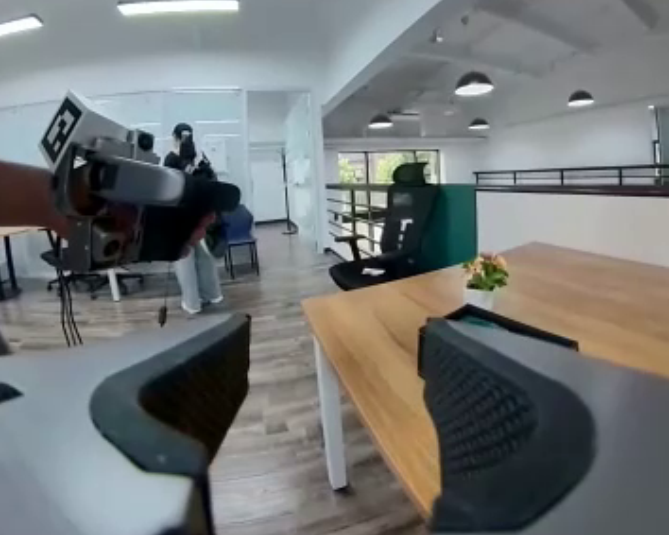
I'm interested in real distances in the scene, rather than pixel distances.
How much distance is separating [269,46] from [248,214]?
7.798ft

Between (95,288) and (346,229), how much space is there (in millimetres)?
3379

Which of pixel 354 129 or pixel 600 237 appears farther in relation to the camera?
pixel 354 129

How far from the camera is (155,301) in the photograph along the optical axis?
271.4cm

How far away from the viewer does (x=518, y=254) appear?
99.1 centimetres

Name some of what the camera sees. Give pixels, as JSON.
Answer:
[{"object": "black box", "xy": [509, 327]}]

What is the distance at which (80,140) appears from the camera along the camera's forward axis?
0.175 m

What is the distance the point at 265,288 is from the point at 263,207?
2.975 metres

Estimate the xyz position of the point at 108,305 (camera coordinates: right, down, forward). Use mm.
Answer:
(-2239, 508, 2547)

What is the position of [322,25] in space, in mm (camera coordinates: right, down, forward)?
(-213, -3398, 3087)

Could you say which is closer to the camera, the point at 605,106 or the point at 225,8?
the point at 225,8

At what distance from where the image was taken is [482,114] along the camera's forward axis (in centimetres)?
593.2

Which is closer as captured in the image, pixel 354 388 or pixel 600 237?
pixel 354 388

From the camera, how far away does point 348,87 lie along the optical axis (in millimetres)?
2858

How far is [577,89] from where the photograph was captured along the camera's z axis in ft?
12.602

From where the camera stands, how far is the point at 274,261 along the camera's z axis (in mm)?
3943

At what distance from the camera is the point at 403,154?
6060 millimetres

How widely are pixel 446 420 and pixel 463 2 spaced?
6.772 feet
